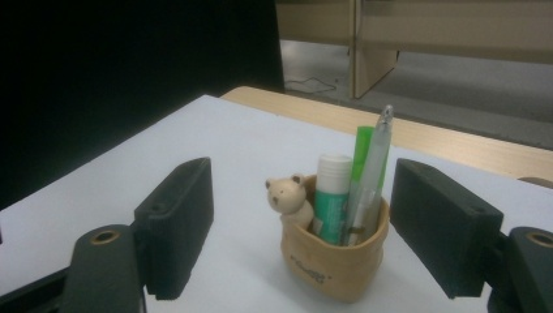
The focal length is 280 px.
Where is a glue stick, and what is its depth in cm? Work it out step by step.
Location: (334, 163)
Edges: (316, 197), (345, 200)
Apparent span = sqrt((345 - 316)^2 + (200 - 197)^2) = 29 px
True span: about 2.2 cm
Distance from the camera = focal length * true span / apparent span = 280 * 2.2 / 29 = 21.2 cm
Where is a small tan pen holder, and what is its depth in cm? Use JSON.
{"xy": [337, 269], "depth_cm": 19.9}
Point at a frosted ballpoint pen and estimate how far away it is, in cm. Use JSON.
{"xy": [361, 222], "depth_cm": 20.0}
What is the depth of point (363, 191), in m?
0.191
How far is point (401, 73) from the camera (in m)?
2.046
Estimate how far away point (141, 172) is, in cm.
40.7
